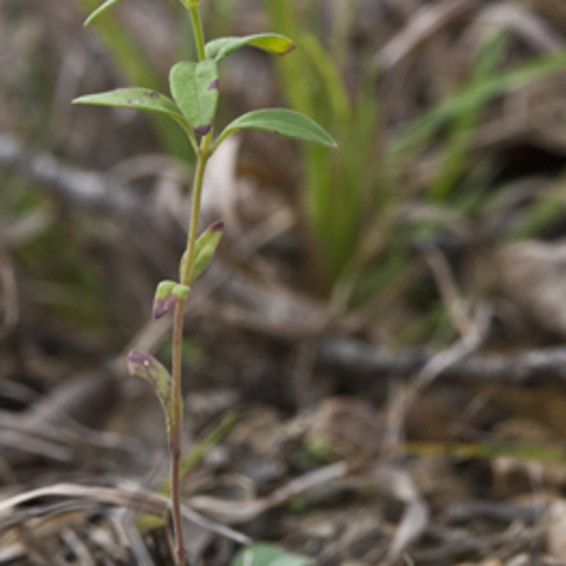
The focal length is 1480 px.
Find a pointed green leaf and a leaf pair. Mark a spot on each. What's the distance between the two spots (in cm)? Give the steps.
Pointed green leaf: at (138, 104), depth ≈ 21.7 cm
Leaf pair: at (188, 270), depth ≈ 22.6 cm
Offset across the image ≈ 2.6 cm
Depth offset = 22.6 − 21.7 = 0.9 cm
Distance = √(offset across the image² + depth offset²) = √(2.6² + 0.9²) = 2.8 cm
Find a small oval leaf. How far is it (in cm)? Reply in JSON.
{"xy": [280, 125], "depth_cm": 21.9}
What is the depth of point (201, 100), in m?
0.212
